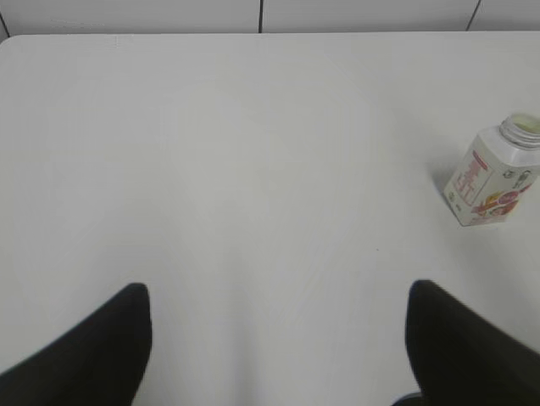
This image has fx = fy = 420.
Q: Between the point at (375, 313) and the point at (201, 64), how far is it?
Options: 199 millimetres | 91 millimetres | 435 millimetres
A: 435 millimetres
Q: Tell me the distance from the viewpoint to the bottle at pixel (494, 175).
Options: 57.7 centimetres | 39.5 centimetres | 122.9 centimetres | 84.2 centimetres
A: 39.5 centimetres
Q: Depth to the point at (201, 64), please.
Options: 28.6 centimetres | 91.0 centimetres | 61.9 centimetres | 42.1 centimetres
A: 61.9 centimetres
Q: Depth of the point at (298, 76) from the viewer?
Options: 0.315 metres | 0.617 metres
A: 0.617 metres
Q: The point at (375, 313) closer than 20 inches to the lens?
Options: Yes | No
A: Yes
